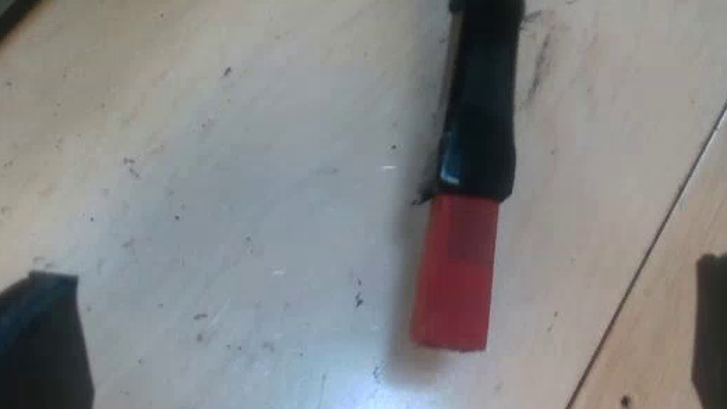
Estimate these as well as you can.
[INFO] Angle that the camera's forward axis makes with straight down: 19 degrees
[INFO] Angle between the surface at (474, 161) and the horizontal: 11 degrees
